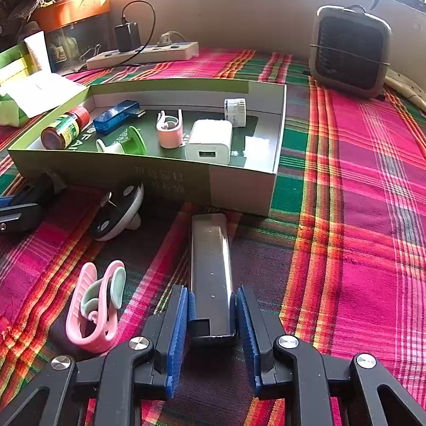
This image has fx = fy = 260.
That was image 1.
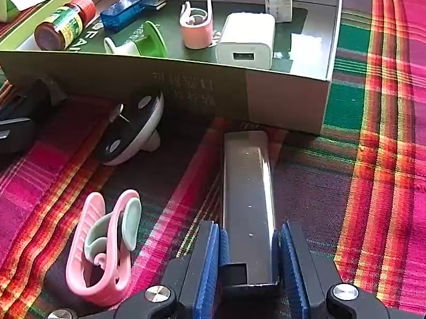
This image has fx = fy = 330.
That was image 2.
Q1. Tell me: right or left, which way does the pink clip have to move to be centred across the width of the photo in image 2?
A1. right

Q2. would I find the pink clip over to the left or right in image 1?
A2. left

